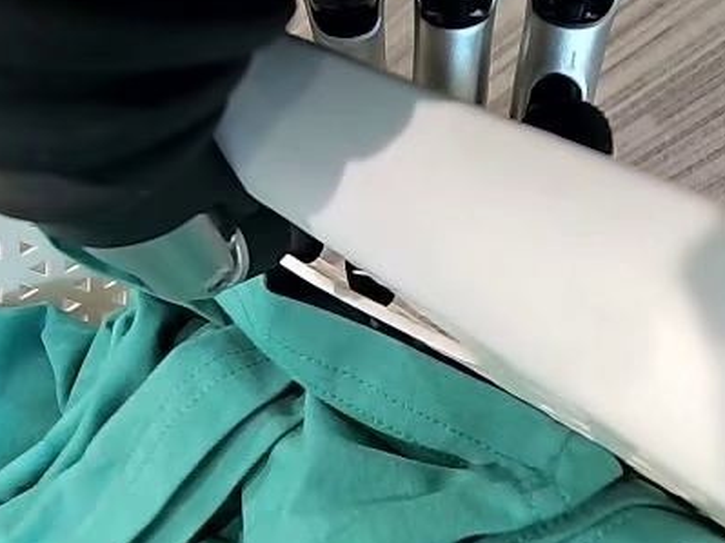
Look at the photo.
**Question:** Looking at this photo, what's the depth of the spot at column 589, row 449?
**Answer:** 12.7 centimeters

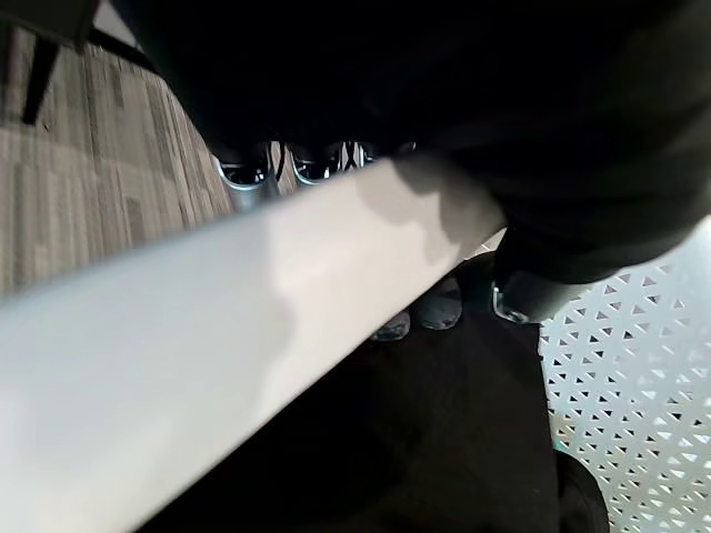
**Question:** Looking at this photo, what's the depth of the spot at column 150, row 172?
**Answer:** 89.3 centimeters

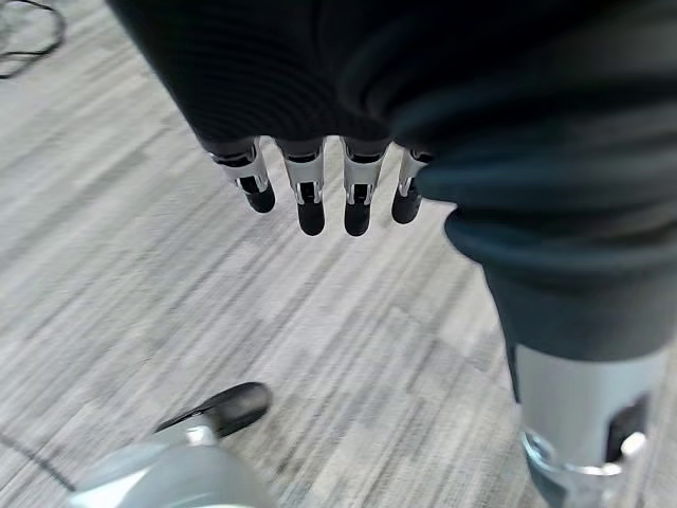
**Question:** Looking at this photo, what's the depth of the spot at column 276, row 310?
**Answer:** 60.4 centimeters

